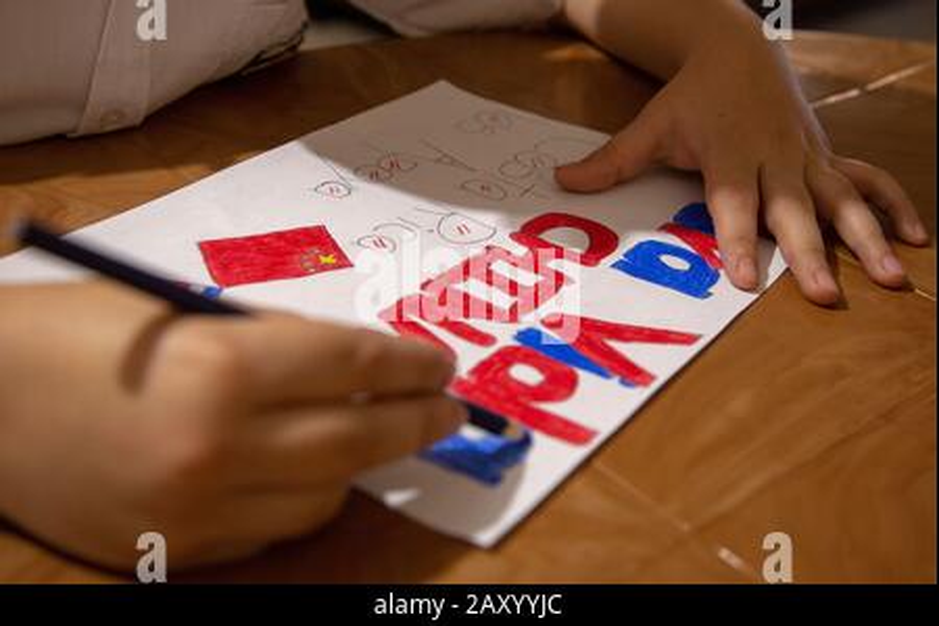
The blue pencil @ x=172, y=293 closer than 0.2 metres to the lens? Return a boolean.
False
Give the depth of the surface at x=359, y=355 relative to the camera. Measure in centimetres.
39.9 centimetres from the camera.
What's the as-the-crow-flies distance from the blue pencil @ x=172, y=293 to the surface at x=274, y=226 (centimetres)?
Roughly 14.0 centimetres in a straight line.
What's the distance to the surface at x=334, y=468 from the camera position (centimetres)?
About 39.6 centimetres from the camera.
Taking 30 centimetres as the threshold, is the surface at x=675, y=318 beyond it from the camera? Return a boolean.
True
